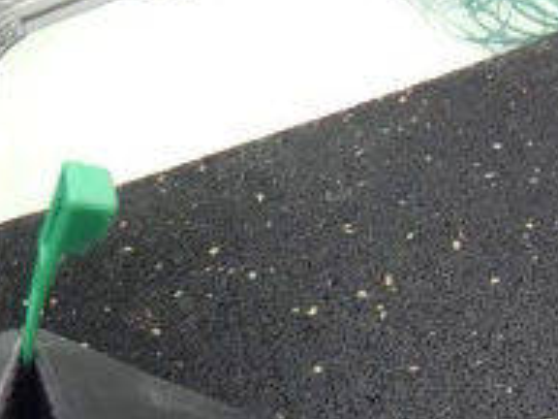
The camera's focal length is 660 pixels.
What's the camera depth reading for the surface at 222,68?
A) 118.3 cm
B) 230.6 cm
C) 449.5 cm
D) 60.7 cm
D
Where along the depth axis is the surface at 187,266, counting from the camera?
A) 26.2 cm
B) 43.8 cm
B
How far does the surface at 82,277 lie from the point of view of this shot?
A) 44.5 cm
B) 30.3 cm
A
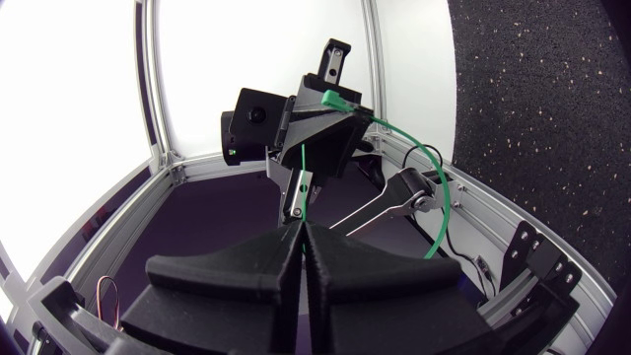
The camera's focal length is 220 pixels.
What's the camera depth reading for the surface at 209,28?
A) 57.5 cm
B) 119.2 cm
A
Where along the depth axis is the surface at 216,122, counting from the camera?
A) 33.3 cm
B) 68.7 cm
B
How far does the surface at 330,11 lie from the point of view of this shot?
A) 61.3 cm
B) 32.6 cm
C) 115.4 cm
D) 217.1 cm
A
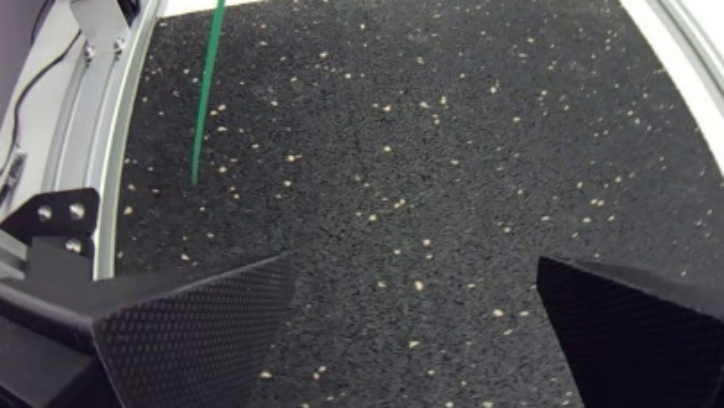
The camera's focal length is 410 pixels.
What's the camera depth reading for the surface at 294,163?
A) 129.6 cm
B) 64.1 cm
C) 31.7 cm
C
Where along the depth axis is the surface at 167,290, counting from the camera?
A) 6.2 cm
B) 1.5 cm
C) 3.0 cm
A
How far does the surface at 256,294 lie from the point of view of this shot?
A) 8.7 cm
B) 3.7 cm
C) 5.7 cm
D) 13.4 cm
A
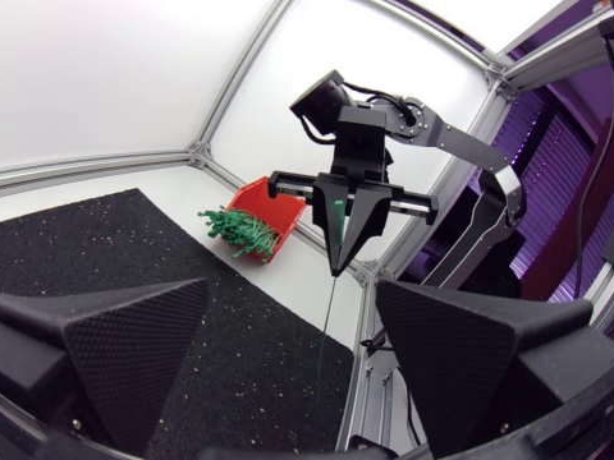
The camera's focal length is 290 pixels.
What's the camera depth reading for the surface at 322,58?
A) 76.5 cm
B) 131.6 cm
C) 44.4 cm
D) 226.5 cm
A
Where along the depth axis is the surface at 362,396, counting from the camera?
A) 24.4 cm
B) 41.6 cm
B
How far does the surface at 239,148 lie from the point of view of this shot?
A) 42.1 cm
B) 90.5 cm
B
